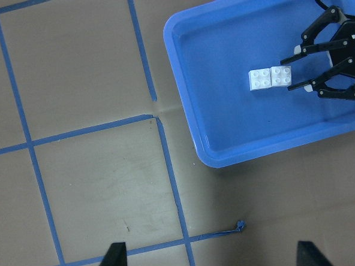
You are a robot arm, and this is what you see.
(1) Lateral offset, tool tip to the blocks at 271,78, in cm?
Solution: Right by 12.0 cm.
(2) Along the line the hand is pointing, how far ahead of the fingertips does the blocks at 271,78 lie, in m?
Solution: 0.330 m.
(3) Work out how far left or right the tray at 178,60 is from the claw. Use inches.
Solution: Left by 1.4 in.
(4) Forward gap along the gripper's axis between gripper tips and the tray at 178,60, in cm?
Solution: 31.9 cm.
